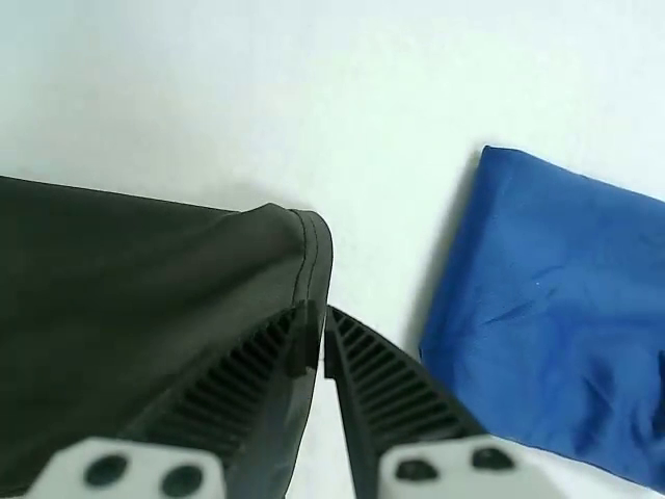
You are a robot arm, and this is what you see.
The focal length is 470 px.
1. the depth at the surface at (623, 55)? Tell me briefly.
About 10.2 in.
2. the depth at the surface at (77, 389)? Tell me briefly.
About 8.9 in.
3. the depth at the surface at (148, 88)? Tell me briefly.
About 9.6 in.
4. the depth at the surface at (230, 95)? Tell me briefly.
About 9.7 in.
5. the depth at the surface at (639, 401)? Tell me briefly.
About 9.1 in.
